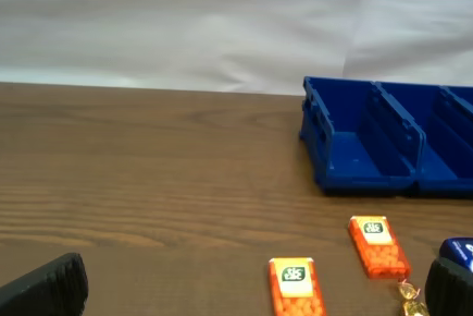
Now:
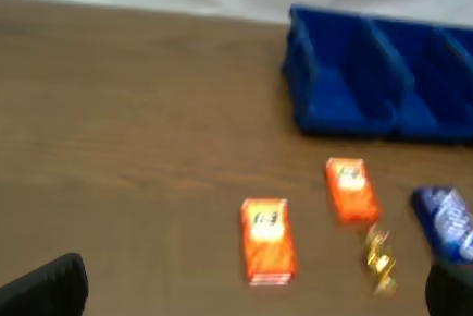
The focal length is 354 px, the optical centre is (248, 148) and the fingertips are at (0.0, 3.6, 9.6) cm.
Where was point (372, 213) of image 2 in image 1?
[401, 268]
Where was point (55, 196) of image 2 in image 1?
[89, 257]
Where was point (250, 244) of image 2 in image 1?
[280, 299]
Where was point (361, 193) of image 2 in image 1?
[387, 248]
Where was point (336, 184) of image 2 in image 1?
[361, 240]
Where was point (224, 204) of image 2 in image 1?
[251, 262]
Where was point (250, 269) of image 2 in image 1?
out of view
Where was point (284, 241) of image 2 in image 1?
[313, 297]
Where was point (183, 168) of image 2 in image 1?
[209, 228]
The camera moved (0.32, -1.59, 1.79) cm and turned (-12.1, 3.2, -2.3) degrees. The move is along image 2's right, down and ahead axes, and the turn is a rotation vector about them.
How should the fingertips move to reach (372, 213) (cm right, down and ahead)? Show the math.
In image 1: (401, 268)
Lens distortion: small
Corrected for the turn = (401, 268) rotated by (12.1, -3.2, 2.3) degrees = (368, 193)
Parallax in y = 193 - 213 = -20 px
Pixels from centre = 193 - 148 = 45 px
Depth = (focal length × move down - pixels from centre × move ahead) / parallax = (354 × (-1.59) - 45 × 1.79) / (-20) = (-562.86 - 80.55) / (-20) = -643.41 / (-20) = 32.2 cm
Right of the camera = (x - centre x) × depth / focal length = (372 - 248) × 32.2 / 354 = 11.3 cm
Down from the camera = (y - centre y) × depth / focal length = (213 - 148) × 32.2 / 354 = 5.9 cm
From the fingertips = (right, down, depth) - fingertips = (11.3, 5.9, 32.2) - (0.0, 3.6, 9.6) = (11.3, 2.3, 22.6) cm
Between the fingers? no
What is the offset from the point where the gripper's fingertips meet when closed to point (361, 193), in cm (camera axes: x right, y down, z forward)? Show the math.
In image 1: (387, 248)
Lens distortion: small
Corrected for the turn = (387, 248) rotated by (12.1, -3.2, 2.3) degrees = (358, 174)
Parallax in y = 174 - 193 = -19 px
Pixels from centre = 174 - 148 = 26 px
Depth = (focal length × move down - pixels from centre × move ahead) / parallax = (354 × (-1.59) - 26 × 1.79) / (-19) = (-562.86 - 46.54) / (-19) = -609.4 / (-19) = 32.1 cm
Right of the camera = (x - centre x) × depth / focal length = (361 - 248) × 32.1 / 354 = 10.2 cm
Down from the camera = (y - centre y) × depth / focal length = (193 - 148) × 32.1 / 354 = 4.1 cm
From the fingertips = (right, down, depth) - fingertips = (10.2, 4.1, 32.1) - (0.0, 3.6, 9.6) = (10.2, 0.5, 22.5) cm
Between the fingers? no
